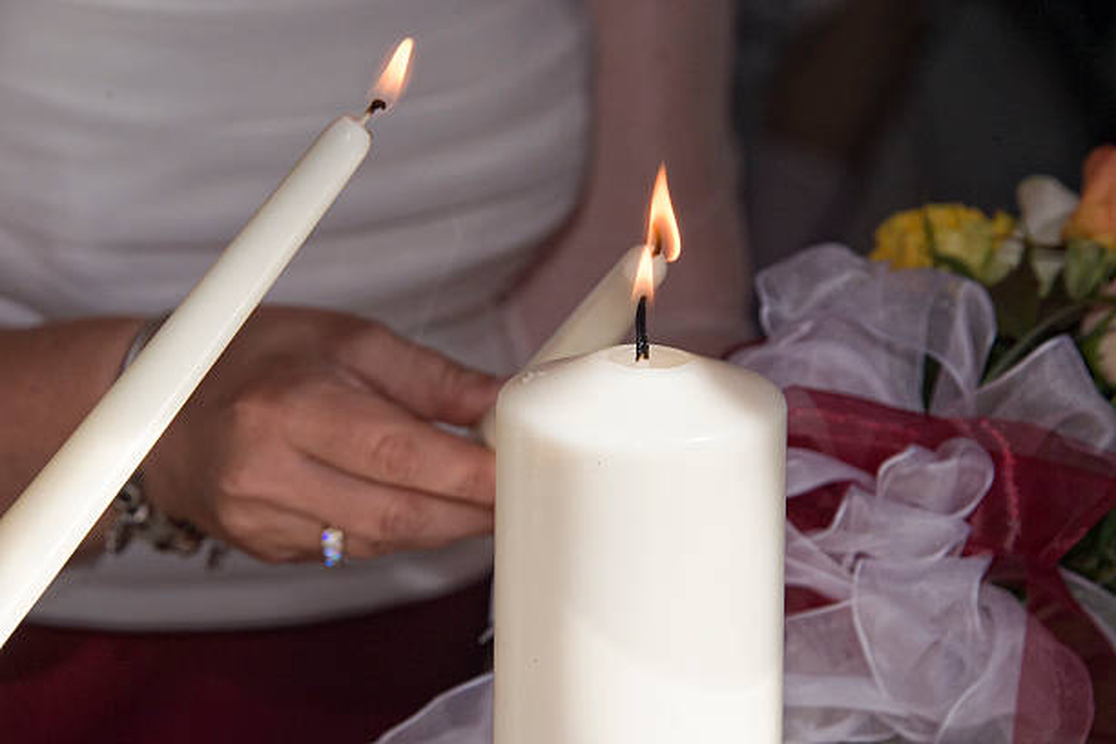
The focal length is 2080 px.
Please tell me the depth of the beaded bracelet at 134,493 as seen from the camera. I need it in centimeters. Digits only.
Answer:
71.2
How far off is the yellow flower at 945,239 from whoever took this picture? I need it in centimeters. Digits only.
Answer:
65.4
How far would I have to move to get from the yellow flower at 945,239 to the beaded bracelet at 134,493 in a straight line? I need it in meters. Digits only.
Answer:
0.286
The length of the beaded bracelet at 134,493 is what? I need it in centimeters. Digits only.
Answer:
7.8
